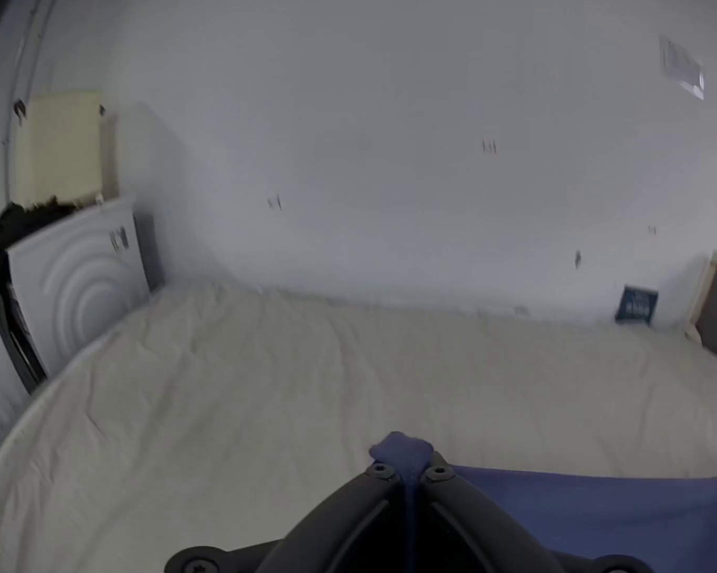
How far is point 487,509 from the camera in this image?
57mm

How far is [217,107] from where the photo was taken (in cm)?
85.8

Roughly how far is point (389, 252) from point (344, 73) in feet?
1.85

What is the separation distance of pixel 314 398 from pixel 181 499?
28.3cm

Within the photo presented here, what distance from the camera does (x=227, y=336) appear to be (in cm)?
69.0

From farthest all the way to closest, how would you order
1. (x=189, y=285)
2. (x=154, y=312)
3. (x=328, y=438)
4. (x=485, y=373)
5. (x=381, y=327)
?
(x=189, y=285) > (x=154, y=312) > (x=381, y=327) > (x=485, y=373) > (x=328, y=438)

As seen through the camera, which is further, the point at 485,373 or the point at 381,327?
the point at 381,327

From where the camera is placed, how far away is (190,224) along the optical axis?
106.5cm

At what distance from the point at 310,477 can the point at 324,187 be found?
30.43 inches

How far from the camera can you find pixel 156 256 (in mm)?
1169

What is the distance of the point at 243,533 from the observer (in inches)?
10.74

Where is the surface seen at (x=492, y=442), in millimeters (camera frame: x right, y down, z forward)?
(201, 243, 387)

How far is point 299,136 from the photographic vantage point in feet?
2.76

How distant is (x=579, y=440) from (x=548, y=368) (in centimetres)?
21.6

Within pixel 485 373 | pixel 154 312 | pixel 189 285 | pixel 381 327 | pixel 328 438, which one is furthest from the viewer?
pixel 189 285

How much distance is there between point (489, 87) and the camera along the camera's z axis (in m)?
0.66

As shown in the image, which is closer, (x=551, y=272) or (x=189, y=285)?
(x=551, y=272)

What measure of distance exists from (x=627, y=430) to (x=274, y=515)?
2.000 ft

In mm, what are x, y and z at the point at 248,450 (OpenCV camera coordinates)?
(-179, 241, 395)

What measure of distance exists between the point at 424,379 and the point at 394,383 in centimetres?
6.0

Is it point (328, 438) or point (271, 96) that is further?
point (271, 96)

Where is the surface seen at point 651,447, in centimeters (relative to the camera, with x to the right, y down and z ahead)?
(51.2, 28.2, 29.3)

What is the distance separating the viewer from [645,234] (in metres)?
0.66
